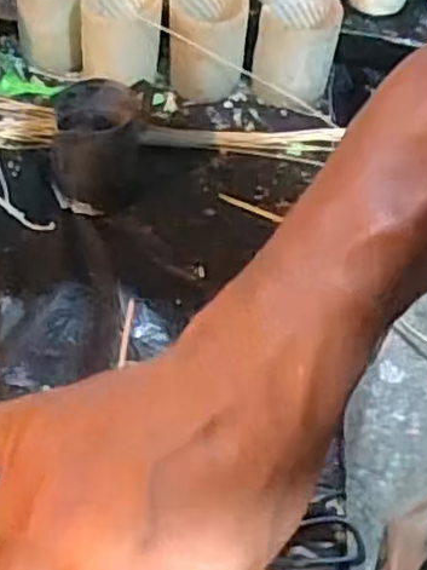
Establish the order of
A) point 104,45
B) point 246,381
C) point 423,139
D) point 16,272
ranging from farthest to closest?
point 104,45
point 16,272
point 423,139
point 246,381

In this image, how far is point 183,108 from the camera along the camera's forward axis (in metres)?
0.932

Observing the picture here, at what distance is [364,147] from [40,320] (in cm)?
47.8

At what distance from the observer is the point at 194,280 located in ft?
2.622

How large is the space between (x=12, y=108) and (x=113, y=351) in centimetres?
33.9

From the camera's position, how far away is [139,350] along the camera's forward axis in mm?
753

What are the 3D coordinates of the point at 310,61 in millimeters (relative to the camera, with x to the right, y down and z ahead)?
(106, -246, 870)

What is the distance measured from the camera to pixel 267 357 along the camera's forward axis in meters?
0.271

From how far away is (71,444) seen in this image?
25.1 cm

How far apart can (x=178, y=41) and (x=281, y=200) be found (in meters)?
0.209

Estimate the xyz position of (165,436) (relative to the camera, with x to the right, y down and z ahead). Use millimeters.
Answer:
(-15, 46, 252)

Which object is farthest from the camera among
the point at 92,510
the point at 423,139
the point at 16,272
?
the point at 16,272

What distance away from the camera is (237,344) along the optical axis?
27.5 cm

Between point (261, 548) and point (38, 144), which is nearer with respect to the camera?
point (261, 548)

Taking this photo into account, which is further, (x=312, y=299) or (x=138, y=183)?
(x=138, y=183)

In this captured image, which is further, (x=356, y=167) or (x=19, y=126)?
(x=19, y=126)

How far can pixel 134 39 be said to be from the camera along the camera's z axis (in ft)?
2.818

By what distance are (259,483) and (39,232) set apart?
2.008 ft

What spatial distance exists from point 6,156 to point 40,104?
9.0cm

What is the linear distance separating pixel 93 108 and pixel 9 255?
0.176 metres

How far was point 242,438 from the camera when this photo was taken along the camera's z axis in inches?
9.98

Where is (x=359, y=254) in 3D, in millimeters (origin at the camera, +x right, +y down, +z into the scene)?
(52, -11, 292)

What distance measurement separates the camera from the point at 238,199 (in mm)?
858
